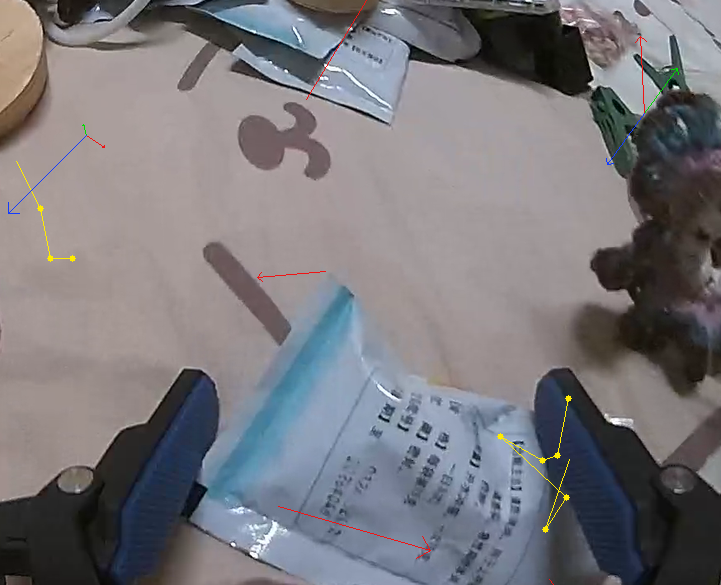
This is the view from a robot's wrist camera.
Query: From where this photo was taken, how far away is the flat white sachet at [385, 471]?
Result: about 10.9 centimeters
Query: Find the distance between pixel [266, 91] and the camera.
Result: about 17.4 centimeters
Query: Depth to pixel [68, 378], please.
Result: about 11.2 centimeters
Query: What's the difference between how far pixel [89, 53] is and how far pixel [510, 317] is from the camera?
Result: about 2.4 centimeters
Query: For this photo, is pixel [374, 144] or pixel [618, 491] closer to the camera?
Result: pixel [618, 491]
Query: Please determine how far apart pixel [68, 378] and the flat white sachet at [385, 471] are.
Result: about 8.1 centimeters
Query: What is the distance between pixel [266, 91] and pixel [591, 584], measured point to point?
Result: about 18.9 centimeters
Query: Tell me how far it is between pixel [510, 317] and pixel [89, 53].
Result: about 18.9 centimeters
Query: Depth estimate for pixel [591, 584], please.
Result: about 10.5 centimeters
